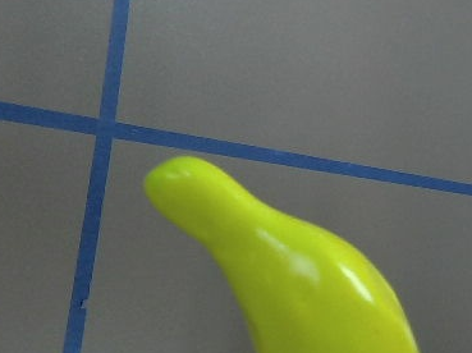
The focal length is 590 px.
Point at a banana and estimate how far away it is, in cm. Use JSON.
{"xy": [335, 348], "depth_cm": 13.6}
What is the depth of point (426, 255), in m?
0.50
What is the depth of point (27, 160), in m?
0.33
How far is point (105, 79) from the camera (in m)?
0.36
